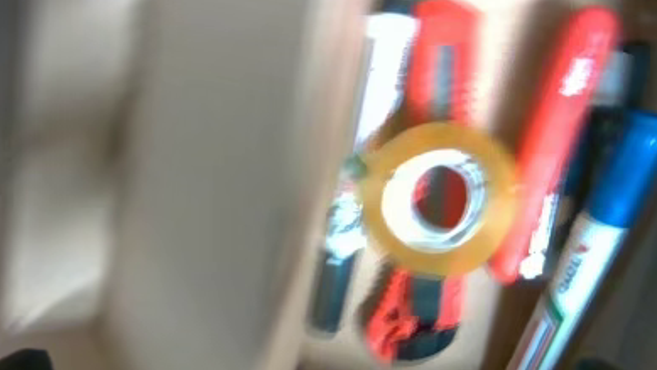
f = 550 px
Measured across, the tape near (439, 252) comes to 5.4 cm.
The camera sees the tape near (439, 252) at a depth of 20.0 cm.
